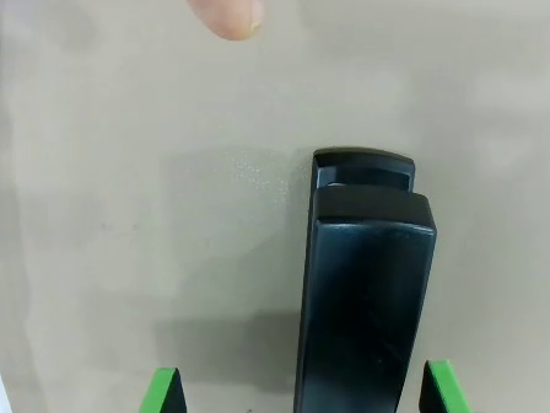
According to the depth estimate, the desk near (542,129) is 134 millimeters from the camera.
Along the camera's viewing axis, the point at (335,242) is 97 millimeters out.
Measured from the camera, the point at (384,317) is 102 millimeters away.
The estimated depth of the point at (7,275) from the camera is 169 millimeters.
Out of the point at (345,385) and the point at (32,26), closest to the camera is the point at (345,385).
